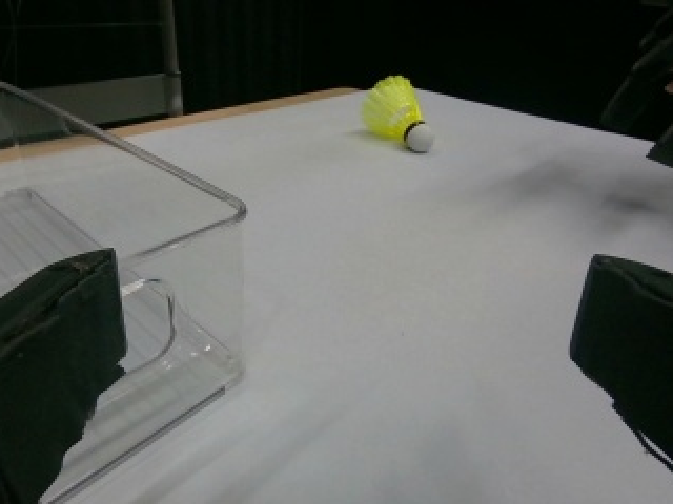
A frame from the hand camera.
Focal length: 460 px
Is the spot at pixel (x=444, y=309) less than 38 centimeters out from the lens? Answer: Yes
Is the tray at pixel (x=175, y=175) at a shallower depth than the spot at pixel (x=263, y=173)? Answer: Yes
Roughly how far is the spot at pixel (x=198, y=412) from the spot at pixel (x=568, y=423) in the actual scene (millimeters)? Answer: My estimate is 147 millimeters.
